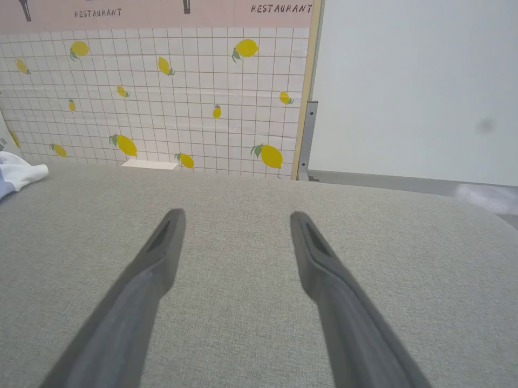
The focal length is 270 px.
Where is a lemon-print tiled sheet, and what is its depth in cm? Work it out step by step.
Location: (178, 98)
Edge pixels: (141, 158), (142, 28)
Size in the image = √((142 - 141)² + (158 - 28)²) = 130 px
Real size ≈ 46.7 cm
Distance from the camera = focal length · real size / size in the image = 270 · 46.7 / 130 = 97.0 cm
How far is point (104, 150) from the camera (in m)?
1.12
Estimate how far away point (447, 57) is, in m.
0.87
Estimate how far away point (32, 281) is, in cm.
28.1
